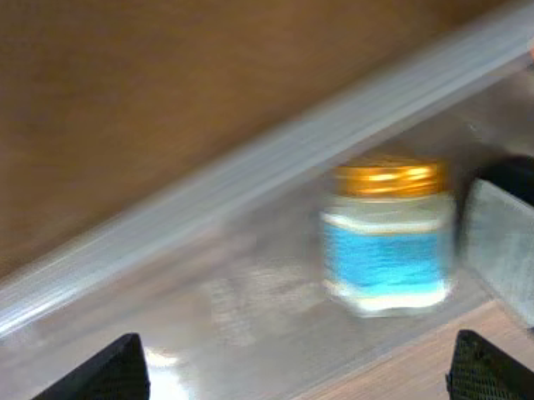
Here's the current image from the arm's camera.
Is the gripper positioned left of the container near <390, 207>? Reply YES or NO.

YES

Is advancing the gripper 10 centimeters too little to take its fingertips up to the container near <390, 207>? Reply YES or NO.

NO

